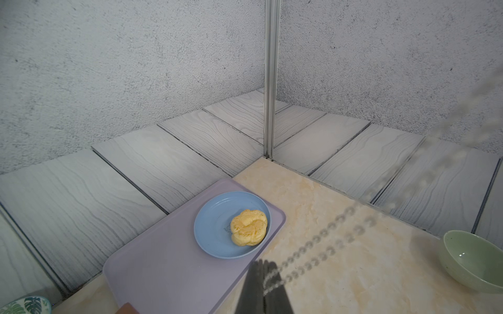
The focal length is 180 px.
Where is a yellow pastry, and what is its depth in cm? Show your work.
Location: (249, 224)
Endpoints: (230, 227), (266, 227)
Size in the image = 266 - 230 = 36 px
Actual size: about 8.6 cm
Depth = focal length * actual size / size in the image = 180 * 8.6 / 36 = 43.0 cm
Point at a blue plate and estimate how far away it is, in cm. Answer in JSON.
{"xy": [226, 205], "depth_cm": 50.9}
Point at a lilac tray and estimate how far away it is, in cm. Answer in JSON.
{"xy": [161, 275], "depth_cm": 37.2}
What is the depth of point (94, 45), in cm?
42.0
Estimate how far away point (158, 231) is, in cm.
44.6
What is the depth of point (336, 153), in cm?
64.9
